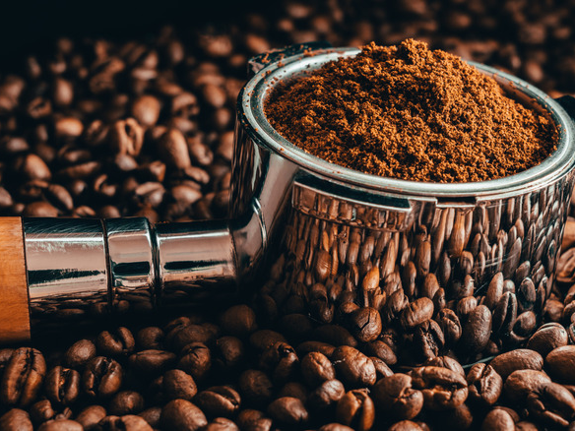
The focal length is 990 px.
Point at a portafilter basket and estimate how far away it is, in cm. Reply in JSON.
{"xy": [406, 228], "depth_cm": 18.3}
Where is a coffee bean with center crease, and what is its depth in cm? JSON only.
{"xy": [23, 377], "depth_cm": 18.6}
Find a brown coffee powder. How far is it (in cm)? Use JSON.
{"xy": [411, 116], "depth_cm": 19.5}
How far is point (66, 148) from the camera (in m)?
0.26
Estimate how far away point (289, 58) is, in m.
0.22
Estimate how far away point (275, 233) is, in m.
0.19
